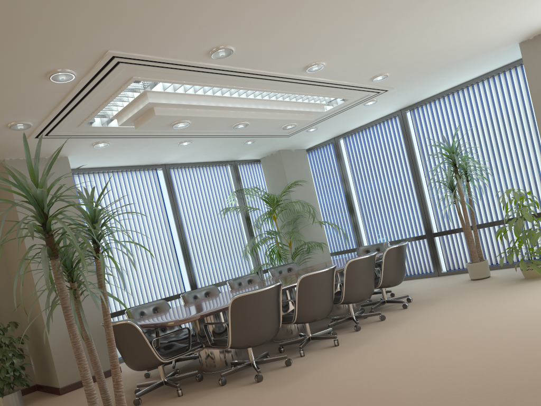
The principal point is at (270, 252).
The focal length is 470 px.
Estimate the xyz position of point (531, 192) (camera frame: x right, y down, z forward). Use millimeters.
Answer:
(4013, -928, 7157)

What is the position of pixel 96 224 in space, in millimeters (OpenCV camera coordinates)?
(-909, -144, 2432)

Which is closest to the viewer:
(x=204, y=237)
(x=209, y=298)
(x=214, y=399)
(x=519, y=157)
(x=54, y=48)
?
(x=54, y=48)

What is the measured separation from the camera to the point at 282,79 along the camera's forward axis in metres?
5.27

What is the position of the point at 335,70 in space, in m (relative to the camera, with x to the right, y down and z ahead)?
(0.75, -2.12, 5.43)

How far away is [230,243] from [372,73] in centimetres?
436

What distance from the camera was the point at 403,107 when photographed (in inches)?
319

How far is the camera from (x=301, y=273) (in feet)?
21.1

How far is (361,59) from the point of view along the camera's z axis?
5.28 m

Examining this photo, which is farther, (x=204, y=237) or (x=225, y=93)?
(x=204, y=237)

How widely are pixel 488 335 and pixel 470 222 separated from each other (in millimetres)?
4145

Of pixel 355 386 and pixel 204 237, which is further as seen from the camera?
pixel 204 237

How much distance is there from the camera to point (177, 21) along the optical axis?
11.6 ft

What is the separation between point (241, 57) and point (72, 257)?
2.86 meters

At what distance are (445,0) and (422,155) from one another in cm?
415

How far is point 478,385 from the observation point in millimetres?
3102

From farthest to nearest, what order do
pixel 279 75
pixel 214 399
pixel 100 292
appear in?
pixel 279 75
pixel 214 399
pixel 100 292

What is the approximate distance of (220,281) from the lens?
874cm

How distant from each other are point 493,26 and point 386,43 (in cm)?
131

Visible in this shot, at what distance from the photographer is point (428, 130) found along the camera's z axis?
26.6 feet

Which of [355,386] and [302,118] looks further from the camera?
[302,118]

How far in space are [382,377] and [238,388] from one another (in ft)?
4.49

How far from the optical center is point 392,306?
6.56 metres
